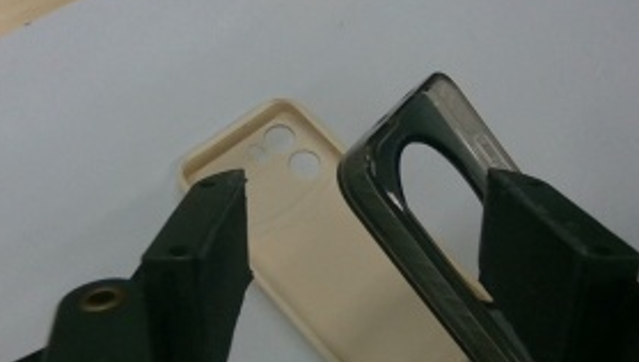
Q: What's the distance between the surface at x=351, y=117 and the surface at x=491, y=3? Report lengths in centimetres.
A: 14.8
Q: distance from camera to the surface at x=351, y=117? Report lengths in centimetres.
A: 29.7
Q: How far is the surface at x=601, y=10 to the surface at x=482, y=51? Report lengths in centimetres.
A: 11.0
Q: Which of these two is further from the camera: the surface at x=482, y=51, the surface at x=90, y=264?
A: surface at x=482, y=51
Q: So how far away from us is the surface at x=491, y=3 in this picture? Report lengths in centimetres.
A: 35.2
Q: From this vantage point, how far off is the surface at x=585, y=124? Report lengths in centimetres.
A: 31.4
Q: Quick check: how far is the surface at x=90, y=264 from the surface at x=170, y=35? Report lengths in centimetres.
A: 14.8
Q: Check whether the surface at x=601, y=10 lies at a greater depth than the surface at x=170, y=35.
A: Yes.
